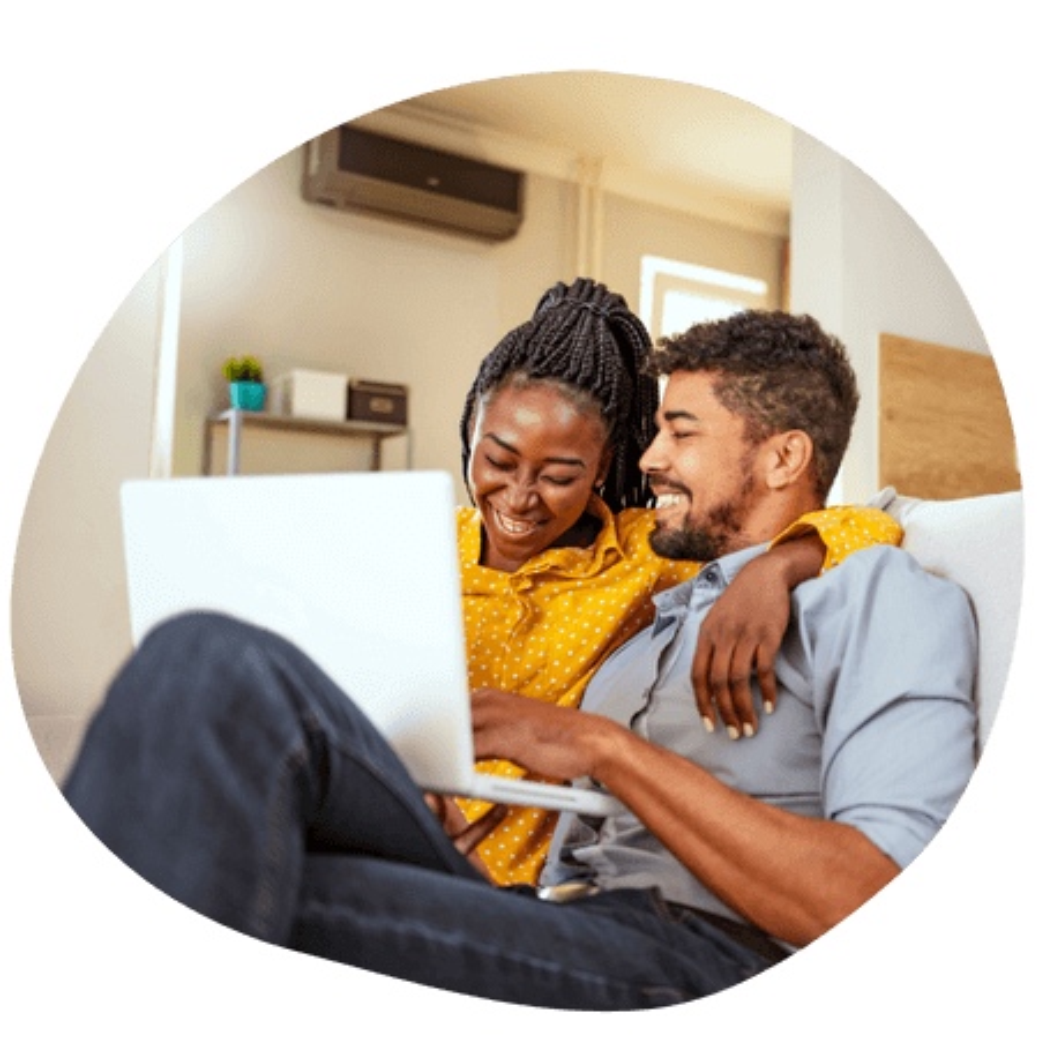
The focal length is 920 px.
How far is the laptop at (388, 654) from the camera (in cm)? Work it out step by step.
Edges: (122, 552), (616, 803)
Physical size ≈ 39.6 cm
Size in pixels = √((616 - 122)² + (803 - 552)²) = 554 px
Distance from the camera = focal length · physical size / size in pixels = 920 · 39.6 / 554 = 65.8 cm
